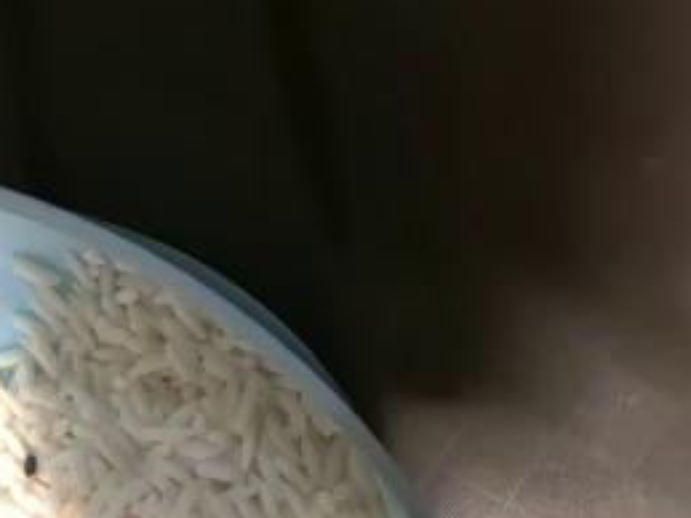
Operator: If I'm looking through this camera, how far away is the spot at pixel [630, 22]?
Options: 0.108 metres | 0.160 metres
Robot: 0.108 metres
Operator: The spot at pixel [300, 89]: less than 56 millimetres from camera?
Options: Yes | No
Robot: No
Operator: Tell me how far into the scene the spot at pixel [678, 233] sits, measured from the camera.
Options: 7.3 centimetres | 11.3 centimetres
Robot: 11.3 centimetres
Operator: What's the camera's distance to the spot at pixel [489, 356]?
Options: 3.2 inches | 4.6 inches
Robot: 4.6 inches
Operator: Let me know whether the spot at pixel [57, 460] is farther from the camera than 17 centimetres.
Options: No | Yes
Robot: No
